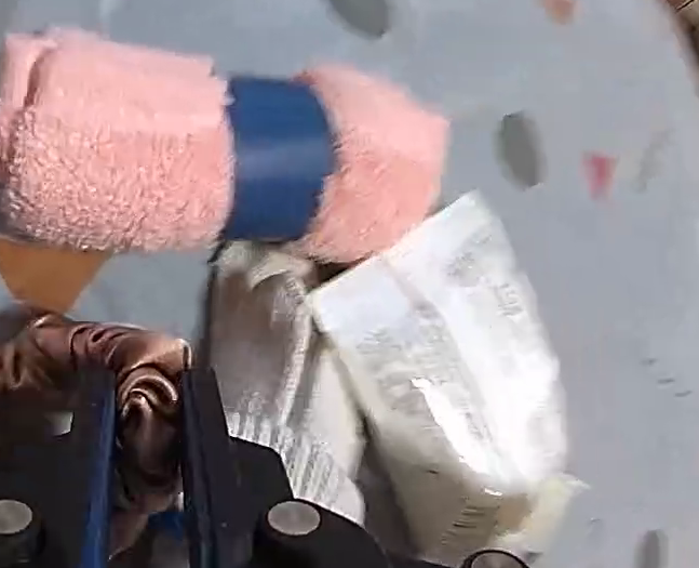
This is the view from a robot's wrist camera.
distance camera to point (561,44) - 13 inches
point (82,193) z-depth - 5 inches
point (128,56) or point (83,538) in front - point (83,538)
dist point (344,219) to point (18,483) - 4 inches
